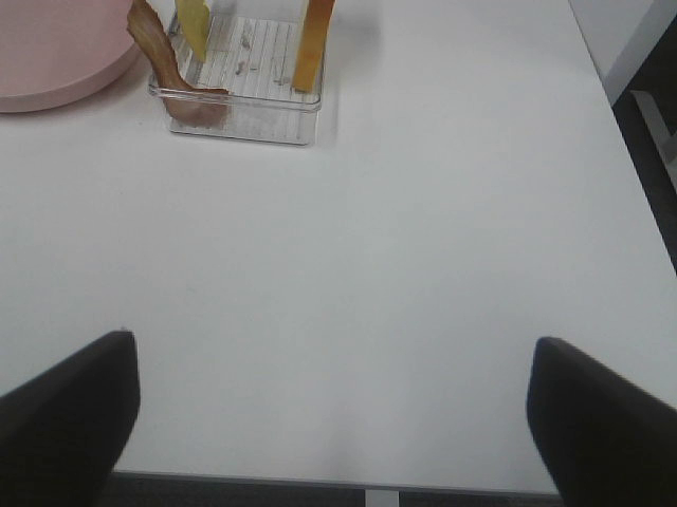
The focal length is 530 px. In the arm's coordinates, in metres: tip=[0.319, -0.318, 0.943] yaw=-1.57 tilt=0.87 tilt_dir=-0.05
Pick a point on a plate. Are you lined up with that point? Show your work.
Plate: pixel (65, 48)
Going straight down, the gripper lands at: (311, 466)
Offset right in the image ≈ -0.213 m
Offset up in the image ≈ 0.327 m
Image right, in the arm's axes = (cos(yaw), sin(yaw)) = (cos(-1.57), sin(-1.57)) = (0.001, -1.000)
Image up, in the arm's axes = (-sin(yaw), cos(yaw)) = (1.000, 0.001)
Move = offset right × image right + offset up × image up = -0.213 × (0.001, -1.000) + 0.327 × (1.000, 0.001) = (0.327, 0.213) m
New position = tip + move = (0.319, -0.318) + (0.327, 0.213) = (0.646, -0.105) m
Length of the move = √(0.327² + 0.213²) = 0.390 m
Lined up (within 0.02 m)? 0.390 ≥ 0.02, so no
